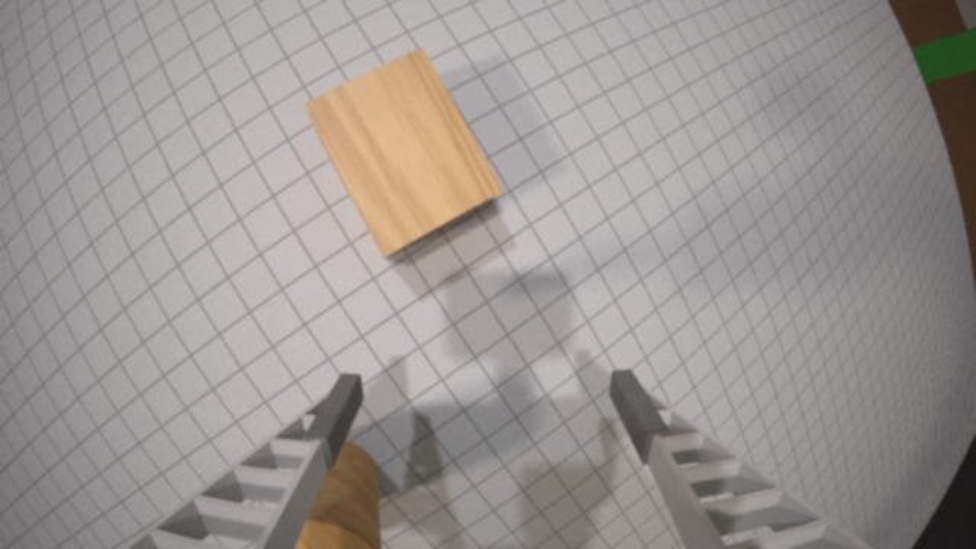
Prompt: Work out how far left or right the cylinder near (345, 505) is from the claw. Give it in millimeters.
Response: For the cylinder near (345, 505): 44mm to the left.

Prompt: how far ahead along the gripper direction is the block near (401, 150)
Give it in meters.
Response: It's 0.042m.

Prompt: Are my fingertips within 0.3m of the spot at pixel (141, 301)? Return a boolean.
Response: true

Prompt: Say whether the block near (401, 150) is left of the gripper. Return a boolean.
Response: true

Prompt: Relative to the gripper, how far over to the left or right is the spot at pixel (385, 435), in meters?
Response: My estimate is 0.043m to the left.

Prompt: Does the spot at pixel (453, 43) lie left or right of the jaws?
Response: The spot at pixel (453, 43)? left.

